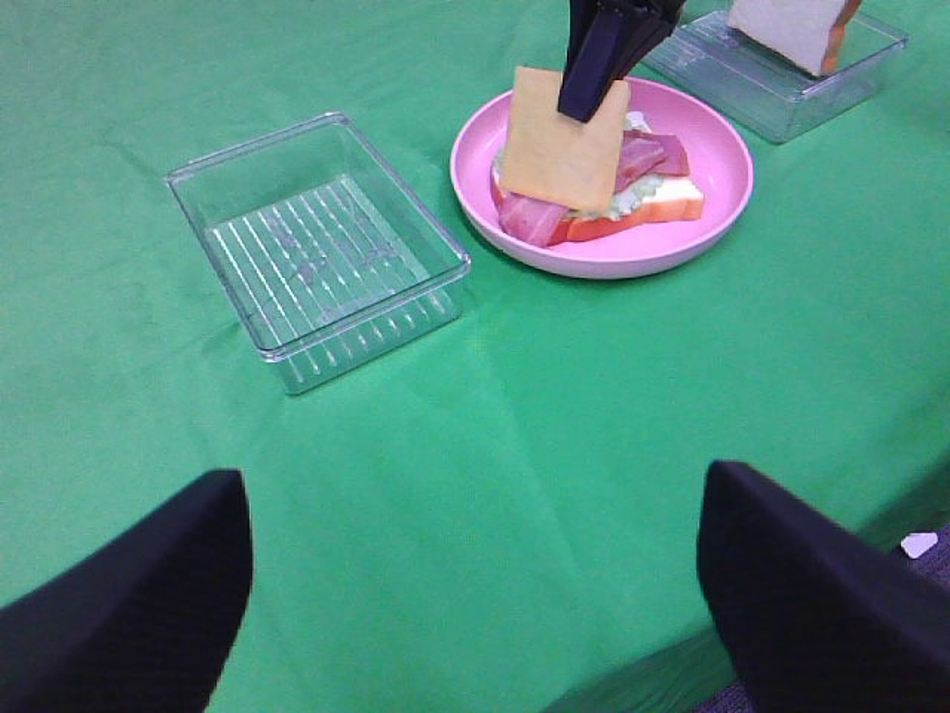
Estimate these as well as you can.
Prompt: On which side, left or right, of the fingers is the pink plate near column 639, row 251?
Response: right

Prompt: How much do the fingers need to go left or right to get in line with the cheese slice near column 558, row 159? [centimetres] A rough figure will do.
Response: 6 right

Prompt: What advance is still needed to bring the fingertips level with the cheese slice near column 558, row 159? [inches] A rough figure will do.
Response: 15

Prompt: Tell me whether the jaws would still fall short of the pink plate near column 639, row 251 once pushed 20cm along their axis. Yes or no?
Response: yes

